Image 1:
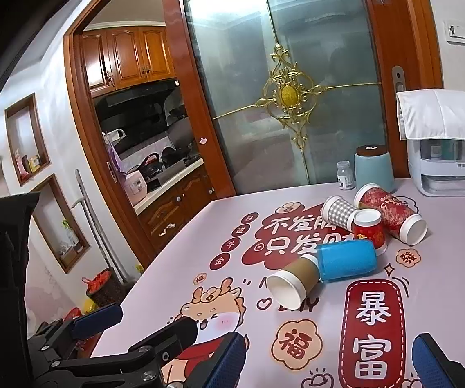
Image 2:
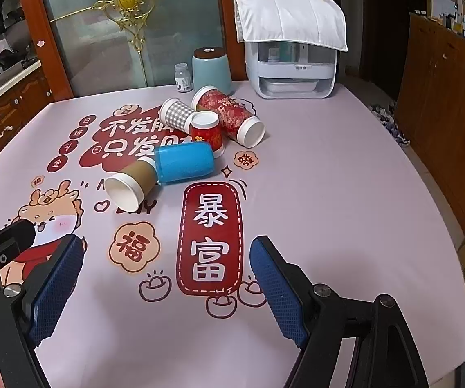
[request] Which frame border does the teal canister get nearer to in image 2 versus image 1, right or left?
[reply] left
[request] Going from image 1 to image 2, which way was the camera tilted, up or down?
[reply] down
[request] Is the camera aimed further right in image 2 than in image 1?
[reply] yes
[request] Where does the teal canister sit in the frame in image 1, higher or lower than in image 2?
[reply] lower
